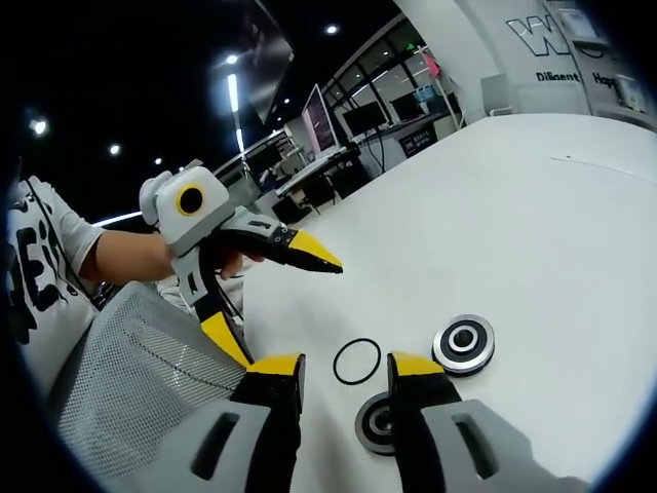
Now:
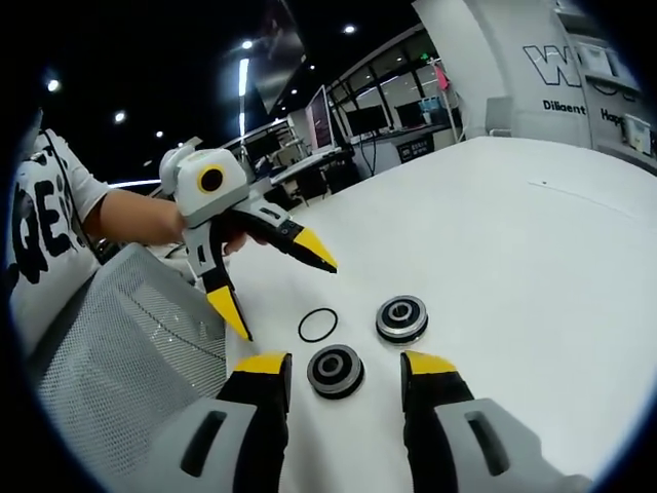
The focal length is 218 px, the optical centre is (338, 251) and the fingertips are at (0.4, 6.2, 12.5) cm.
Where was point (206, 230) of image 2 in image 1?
[195, 256]
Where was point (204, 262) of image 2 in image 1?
[196, 290]
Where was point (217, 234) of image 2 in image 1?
[207, 259]
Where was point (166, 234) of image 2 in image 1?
[161, 268]
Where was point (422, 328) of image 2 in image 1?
[489, 357]
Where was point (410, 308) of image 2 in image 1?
[474, 333]
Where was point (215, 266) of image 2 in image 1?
[206, 293]
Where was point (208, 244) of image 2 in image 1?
[199, 271]
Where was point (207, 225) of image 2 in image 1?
[196, 250]
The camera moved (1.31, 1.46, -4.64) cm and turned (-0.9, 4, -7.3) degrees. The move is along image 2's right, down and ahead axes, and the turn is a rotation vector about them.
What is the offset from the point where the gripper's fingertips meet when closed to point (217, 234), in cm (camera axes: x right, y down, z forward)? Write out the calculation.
Same point in image 1: (207, 259)
Lens distortion: too large to triangulate
Depth ≈ 20.9 cm
Right of the camera ≈ -13.1 cm
Down from the camera ≈ -1.9 cm
Offset = (right, down, depth) - fingertips = (-13.1, -1.9, 20.9) - (0.4, 6.2, 12.5) = (-13.5, -8.1, 8.4) cm
Would the fingertips close on that exact spot? no
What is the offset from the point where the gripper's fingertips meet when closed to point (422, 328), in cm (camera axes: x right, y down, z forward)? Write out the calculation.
Same point in image 1: (489, 357)
Lens distortion: too large to triangulate
Depth ≈ 15.3 cm
Right of the camera ≈ 6.6 cm
Down from the camera ≈ 5.9 cm
Offset = (right, down, depth) - fingertips = (6.6, 5.9, 15.3) - (0.4, 6.2, 12.5) = (6.2, -0.3, 2.8) cm
Would the fingertips close on that exact spot? no
